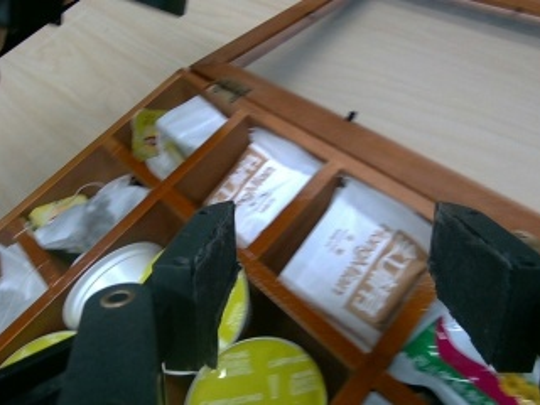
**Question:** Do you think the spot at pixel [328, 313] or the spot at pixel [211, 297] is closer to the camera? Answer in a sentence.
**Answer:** Depth-wise, of the spot at pixel [328, 313] and the spot at pixel [211, 297], the nearer is the spot at pixel [211, 297].

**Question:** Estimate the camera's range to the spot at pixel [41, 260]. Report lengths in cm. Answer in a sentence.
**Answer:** The estimated depth of the spot at pixel [41, 260] from the camera is 18.7 centimeters.

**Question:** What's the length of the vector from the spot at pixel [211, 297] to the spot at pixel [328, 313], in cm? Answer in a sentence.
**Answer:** The distance of the spot at pixel [211, 297] from the spot at pixel [328, 313] is about 7.6 centimeters.

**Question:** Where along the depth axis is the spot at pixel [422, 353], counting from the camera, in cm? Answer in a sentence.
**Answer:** Looking through the camera, the spot at pixel [422, 353] is about 12.2 centimeters away.

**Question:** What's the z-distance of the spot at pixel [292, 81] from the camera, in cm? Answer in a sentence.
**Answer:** The spot at pixel [292, 81] is at a depth of 27.5 centimeters.

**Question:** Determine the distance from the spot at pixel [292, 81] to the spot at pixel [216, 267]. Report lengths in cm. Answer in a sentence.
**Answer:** The direct distance between the spot at pixel [292, 81] and the spot at pixel [216, 267] works out to 22.2 centimeters.

